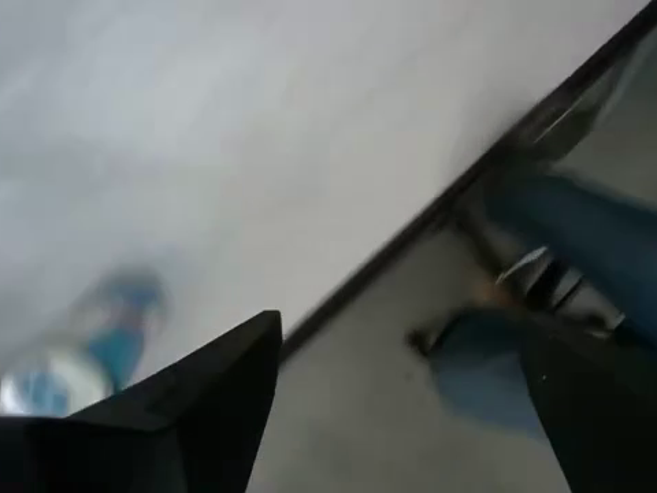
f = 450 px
Is the loose blue canned beverage at (x=71, y=359) leftwards compared to the claw?
Answer: yes
Along the approach direction, how far is the loose blue canned beverage at (x=71, y=359) past the fingertips? I need it in millimeters.
Answer: 90 mm.
My hand camera: how far up or down to the loose blue canned beverage at (x=71, y=359) from my aim? I need it in millimeters.
Answer: You need 70 mm down.
